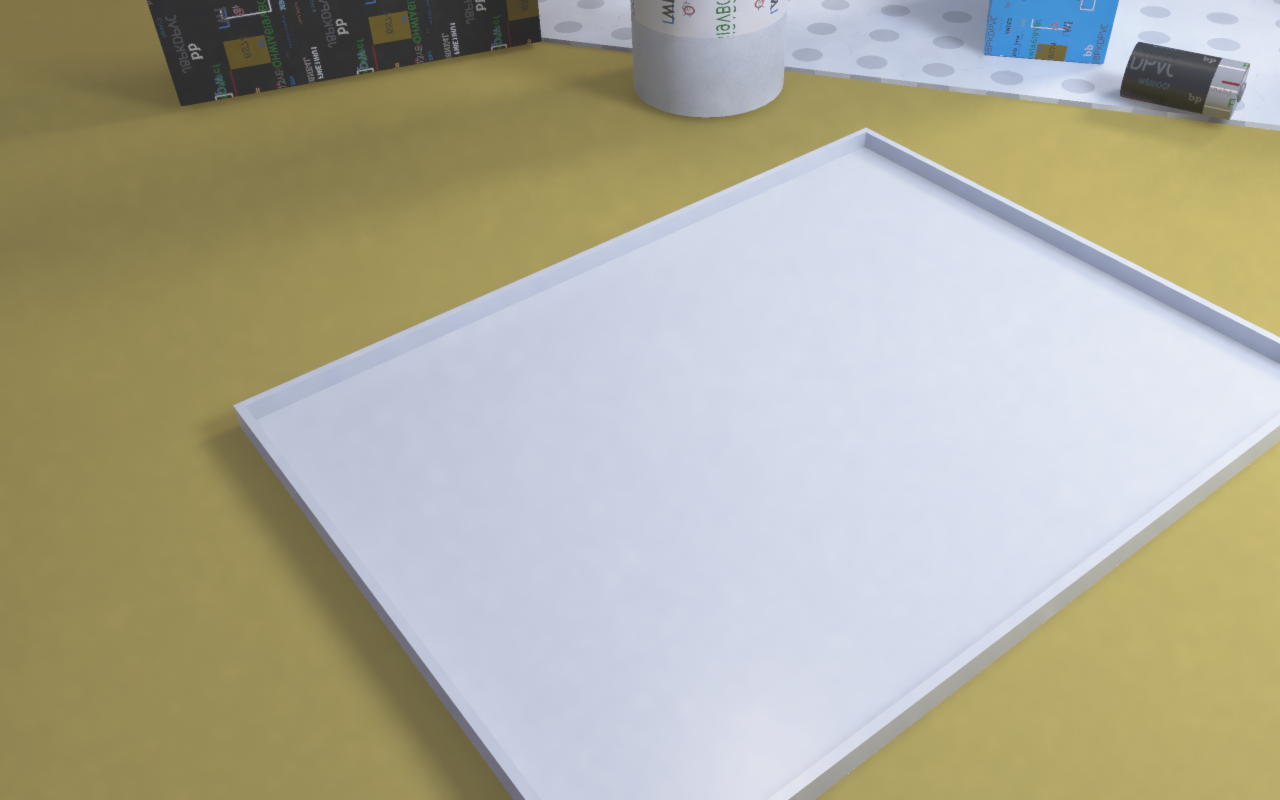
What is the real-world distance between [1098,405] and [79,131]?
1.615 feet

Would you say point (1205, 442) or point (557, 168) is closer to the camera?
point (1205, 442)

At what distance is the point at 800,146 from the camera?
0.538m

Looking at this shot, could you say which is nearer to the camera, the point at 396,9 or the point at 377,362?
the point at 377,362

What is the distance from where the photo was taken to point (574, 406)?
1.315 feet

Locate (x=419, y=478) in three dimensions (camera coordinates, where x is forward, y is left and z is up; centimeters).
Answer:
(37.7, 7.2, -2.6)

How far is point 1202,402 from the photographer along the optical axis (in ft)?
1.283

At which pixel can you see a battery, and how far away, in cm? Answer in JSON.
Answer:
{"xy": [1184, 80], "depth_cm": 52.9}

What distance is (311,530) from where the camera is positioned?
36.5 cm

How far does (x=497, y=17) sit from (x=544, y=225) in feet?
0.581

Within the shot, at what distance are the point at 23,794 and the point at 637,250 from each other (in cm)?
28.7

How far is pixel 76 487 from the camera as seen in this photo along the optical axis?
15.10 inches

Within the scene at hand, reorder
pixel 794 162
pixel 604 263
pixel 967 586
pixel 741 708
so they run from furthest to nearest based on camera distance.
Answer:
pixel 794 162, pixel 604 263, pixel 967 586, pixel 741 708

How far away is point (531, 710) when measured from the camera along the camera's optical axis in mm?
309

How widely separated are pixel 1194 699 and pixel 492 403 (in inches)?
9.27

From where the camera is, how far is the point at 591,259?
18.12 inches

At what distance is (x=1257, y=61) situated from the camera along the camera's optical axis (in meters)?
0.581

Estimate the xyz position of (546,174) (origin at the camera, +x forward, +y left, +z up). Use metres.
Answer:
(0.527, 0.043, 0.103)
